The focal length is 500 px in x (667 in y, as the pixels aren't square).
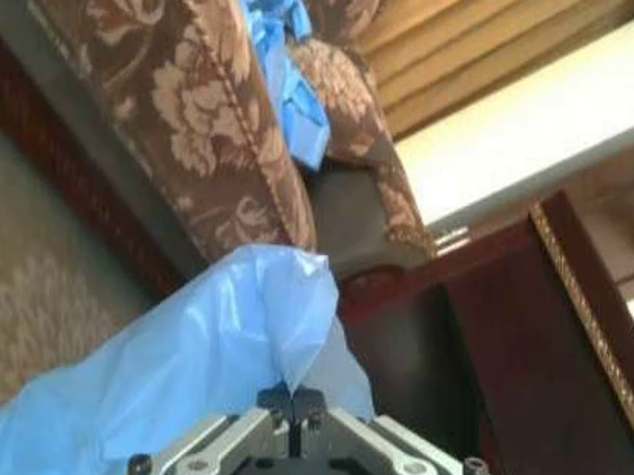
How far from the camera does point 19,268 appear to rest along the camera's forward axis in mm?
828

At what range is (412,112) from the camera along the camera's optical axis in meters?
3.350

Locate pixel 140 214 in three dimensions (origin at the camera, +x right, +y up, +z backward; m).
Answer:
(-0.357, 0.035, -0.978)

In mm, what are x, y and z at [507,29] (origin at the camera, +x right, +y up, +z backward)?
(1160, 957, -3203)

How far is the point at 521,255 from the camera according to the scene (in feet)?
2.165

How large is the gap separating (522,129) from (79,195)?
2677 mm

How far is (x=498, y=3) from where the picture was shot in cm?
307.5

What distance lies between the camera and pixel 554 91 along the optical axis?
303.6 centimetres

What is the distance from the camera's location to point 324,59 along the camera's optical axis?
135.4 cm

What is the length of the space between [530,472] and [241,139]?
0.552 metres

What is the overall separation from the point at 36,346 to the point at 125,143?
32.8 cm

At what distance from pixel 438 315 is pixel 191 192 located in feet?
1.428

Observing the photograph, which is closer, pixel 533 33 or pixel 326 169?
pixel 326 169

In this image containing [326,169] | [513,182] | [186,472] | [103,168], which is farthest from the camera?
[513,182]

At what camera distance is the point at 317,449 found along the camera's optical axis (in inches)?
6.48

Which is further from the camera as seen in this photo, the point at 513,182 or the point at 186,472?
the point at 513,182

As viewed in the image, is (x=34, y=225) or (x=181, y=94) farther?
(x=34, y=225)

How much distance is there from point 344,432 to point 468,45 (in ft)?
10.780

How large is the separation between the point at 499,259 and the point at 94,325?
31.09 inches

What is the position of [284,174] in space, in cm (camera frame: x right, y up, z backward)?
(-6.7, 9.5, -100.6)

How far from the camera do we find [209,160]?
82.8 centimetres

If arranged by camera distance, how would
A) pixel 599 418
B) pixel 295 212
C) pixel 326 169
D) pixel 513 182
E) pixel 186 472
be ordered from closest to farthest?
1. pixel 186 472
2. pixel 599 418
3. pixel 295 212
4. pixel 326 169
5. pixel 513 182

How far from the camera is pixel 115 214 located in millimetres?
950
